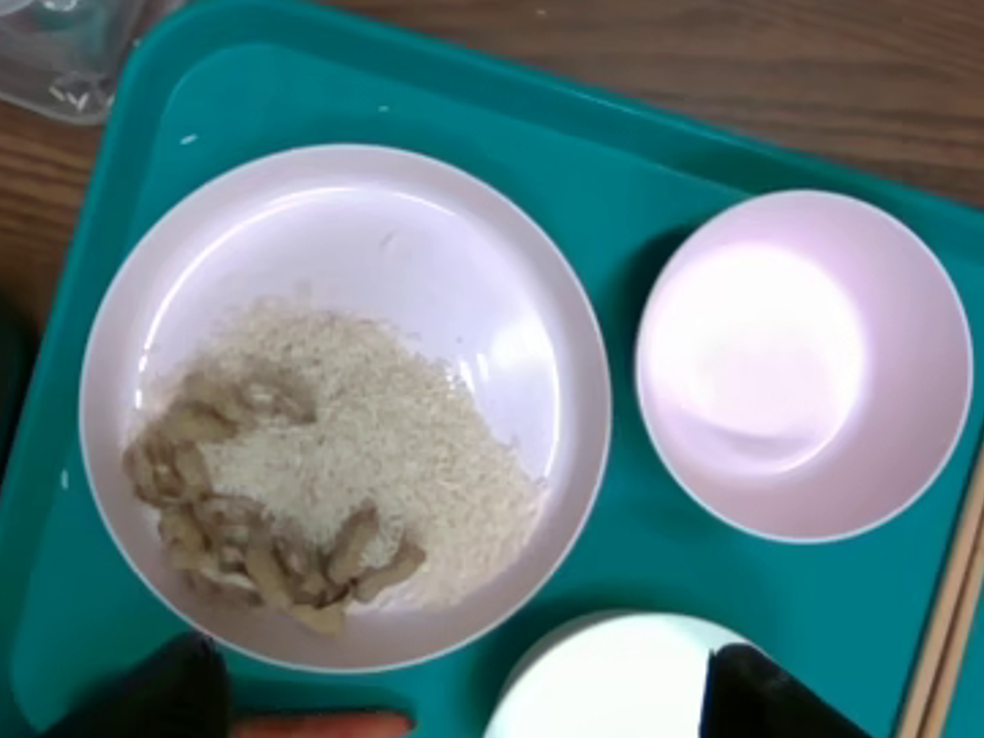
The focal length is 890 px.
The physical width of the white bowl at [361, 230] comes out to 19 cm.
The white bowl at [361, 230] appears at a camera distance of 33 cm.
